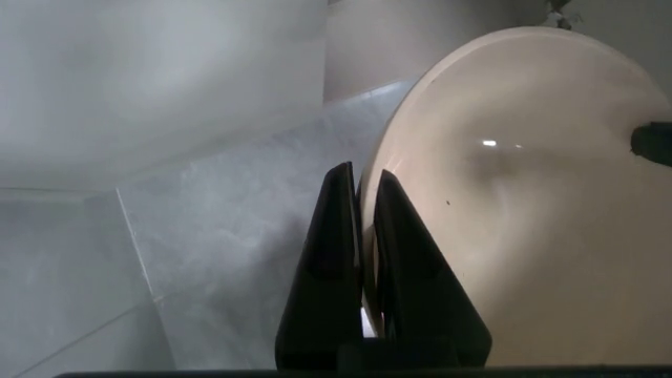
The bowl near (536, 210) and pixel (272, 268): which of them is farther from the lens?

I'd go with pixel (272, 268).

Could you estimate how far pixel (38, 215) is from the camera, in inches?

I'd say 18 in.

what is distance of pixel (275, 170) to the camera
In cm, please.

It's about 70 cm away.

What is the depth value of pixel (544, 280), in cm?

The depth is 16 cm.

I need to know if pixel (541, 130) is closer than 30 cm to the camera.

Yes.

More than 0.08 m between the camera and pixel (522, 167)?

Yes.

